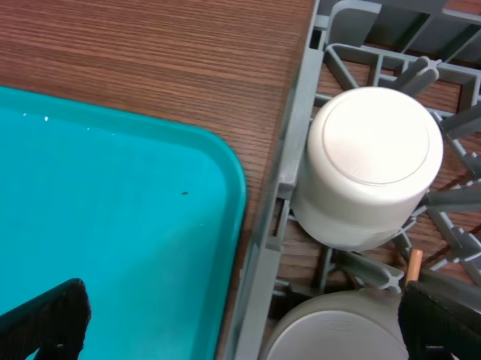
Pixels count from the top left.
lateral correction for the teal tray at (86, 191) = left
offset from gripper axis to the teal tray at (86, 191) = 12.0cm left; 4.1cm down
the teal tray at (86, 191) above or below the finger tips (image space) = above
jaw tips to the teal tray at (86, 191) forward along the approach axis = 14.8cm
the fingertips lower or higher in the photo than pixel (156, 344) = higher
